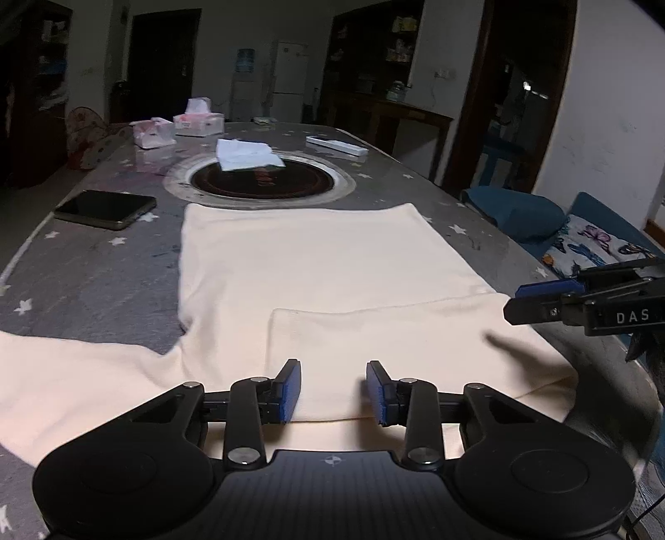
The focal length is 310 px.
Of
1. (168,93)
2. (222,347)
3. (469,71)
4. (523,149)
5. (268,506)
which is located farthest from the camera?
(168,93)

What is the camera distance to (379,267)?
284mm

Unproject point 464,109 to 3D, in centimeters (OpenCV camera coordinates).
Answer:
(106.0, -148.8, 203.3)

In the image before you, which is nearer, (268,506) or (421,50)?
(268,506)

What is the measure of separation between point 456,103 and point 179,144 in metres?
2.372

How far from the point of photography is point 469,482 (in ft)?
0.158

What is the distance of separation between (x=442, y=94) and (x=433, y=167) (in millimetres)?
704

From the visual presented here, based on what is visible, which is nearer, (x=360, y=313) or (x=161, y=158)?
(x=360, y=313)

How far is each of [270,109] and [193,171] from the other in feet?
13.899

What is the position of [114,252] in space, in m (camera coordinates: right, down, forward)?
(-0.220, -0.040, 0.251)

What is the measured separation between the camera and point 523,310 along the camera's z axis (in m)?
0.185

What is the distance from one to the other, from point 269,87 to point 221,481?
190.17 inches

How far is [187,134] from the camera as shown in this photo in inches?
26.59

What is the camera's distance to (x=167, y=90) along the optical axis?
10.874ft

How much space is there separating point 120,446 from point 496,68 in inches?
114.31

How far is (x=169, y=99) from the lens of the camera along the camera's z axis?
3413mm

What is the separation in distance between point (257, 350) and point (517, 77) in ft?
13.752

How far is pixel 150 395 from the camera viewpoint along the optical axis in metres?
0.146

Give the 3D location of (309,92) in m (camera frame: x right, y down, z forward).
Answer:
(-0.394, -3.129, 4.090)

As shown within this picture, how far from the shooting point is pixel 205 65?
3334 mm

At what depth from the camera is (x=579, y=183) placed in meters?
1.326

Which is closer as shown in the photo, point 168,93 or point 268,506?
point 268,506

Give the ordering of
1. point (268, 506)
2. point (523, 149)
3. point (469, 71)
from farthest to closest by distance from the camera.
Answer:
1. point (523, 149)
2. point (469, 71)
3. point (268, 506)
